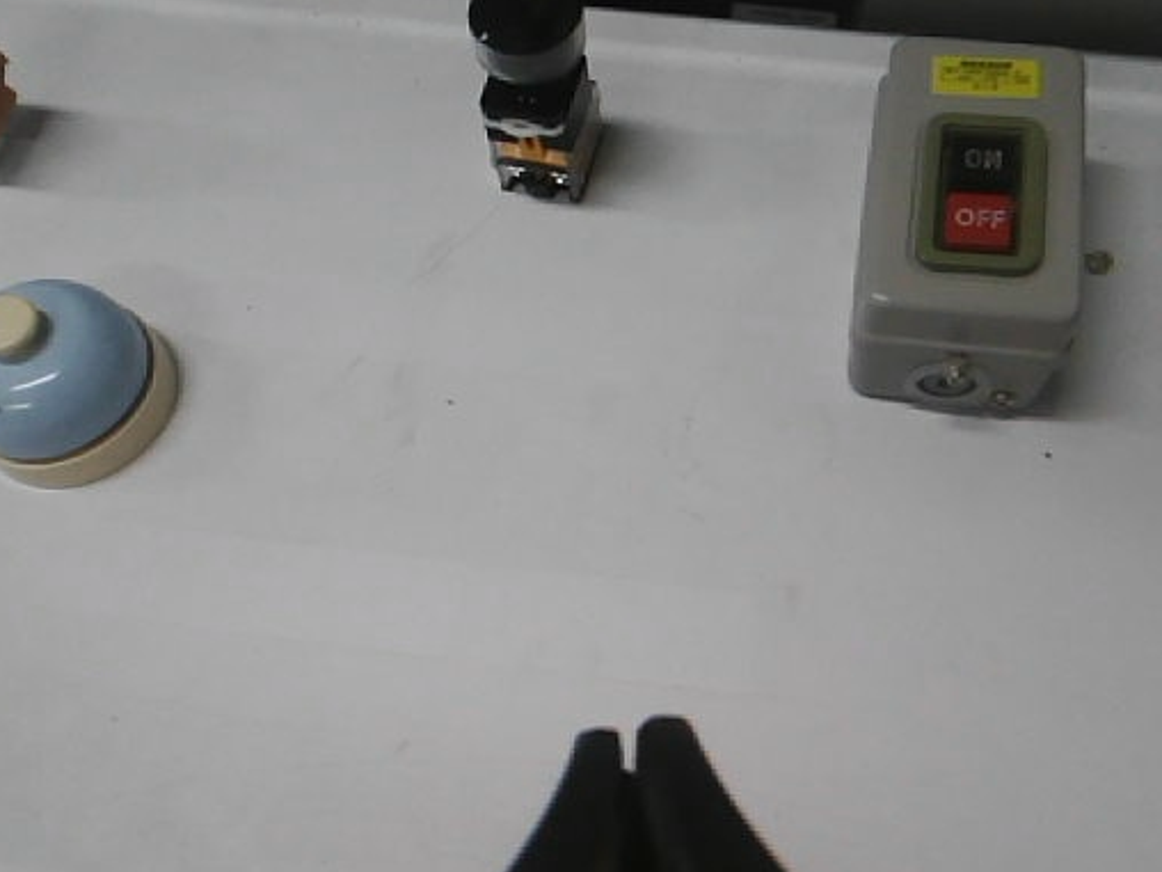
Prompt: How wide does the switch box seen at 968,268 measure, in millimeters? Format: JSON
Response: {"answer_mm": 58}

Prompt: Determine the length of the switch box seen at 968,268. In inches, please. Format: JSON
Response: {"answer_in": 4.2}

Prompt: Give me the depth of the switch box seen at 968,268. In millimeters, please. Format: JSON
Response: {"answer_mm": 303}

